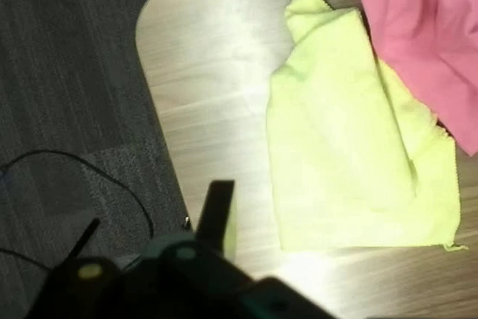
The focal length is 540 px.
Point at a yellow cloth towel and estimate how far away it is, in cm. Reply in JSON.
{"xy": [361, 149], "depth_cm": 42.6}
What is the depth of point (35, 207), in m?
1.326
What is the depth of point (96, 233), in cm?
131.4
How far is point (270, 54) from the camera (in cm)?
46.8
